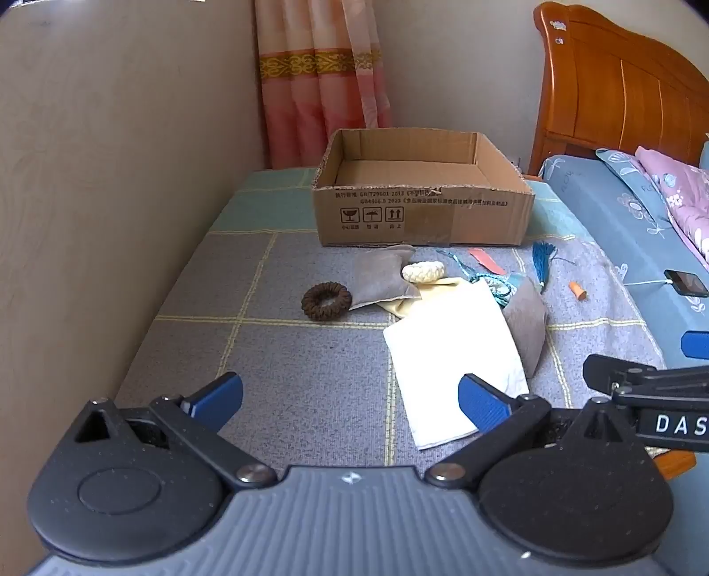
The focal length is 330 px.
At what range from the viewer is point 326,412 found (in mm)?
240

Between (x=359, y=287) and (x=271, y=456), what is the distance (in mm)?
176

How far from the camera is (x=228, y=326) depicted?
0.309m

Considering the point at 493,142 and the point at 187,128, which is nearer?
the point at 187,128

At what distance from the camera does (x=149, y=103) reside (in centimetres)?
28.9

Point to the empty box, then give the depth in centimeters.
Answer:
(420, 195), 33.2 centimeters

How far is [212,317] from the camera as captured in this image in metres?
0.319

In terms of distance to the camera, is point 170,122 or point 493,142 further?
point 493,142

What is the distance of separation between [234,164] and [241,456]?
62.3 centimetres

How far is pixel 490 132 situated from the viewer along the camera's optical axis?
110.5 cm

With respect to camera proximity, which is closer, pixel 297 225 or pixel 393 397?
pixel 393 397

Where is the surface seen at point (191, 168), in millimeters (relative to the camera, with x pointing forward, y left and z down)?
(416, 233, -189)

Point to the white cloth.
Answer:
(452,358)

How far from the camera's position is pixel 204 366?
0.275 m

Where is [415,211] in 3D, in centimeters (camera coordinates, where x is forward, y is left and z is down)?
(34.7, -7.0, -9.4)

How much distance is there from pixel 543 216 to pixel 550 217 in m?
0.012

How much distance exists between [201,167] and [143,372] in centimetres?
32.7

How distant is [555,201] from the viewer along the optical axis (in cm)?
46.7

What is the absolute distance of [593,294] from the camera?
1.003 feet
